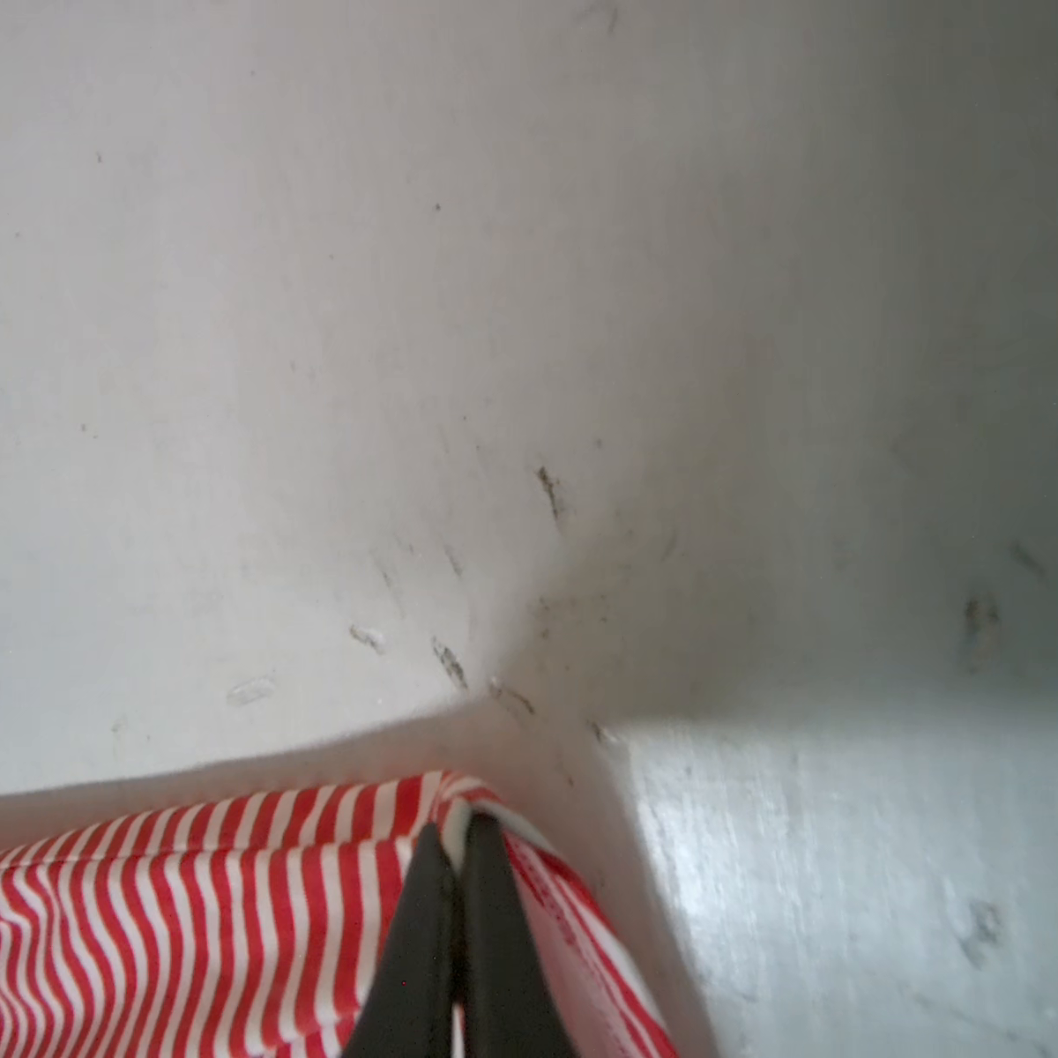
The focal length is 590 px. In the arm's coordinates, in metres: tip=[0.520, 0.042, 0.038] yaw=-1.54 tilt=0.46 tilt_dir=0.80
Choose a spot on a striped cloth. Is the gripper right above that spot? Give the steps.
Striped cloth: at (180, 931)
Going straight down, the gripper lands at: (484, 775)
Gap right in the picture ≈ -0.073 m
Gap up in the picture ≈ -0.048 m
Picture right, in the arm's axes = (cos(yaw), sin(yaw)) = (cos(-1.54), sin(-1.54)) = (0.031, -1.000)
Picture up, in the arm's axes = (-sin(yaw), cos(yaw)) = (1.000, 0.031)
Move = gap right · picture right + gap up · picture up = -0.073 · (0.031, -1.000) + (-0.048) · (1.000, 0.031) = (-0.050, 0.072) m
New position = tip + move = (0.520, 0.042) + (-0.050, 0.072) = (0.470, 0.114) m
Distance to move = √((-0.050)² + 0.072²) = 0.088 m
Lined up (within 0.02 m)? 0.088 ≥ 0.02, so no
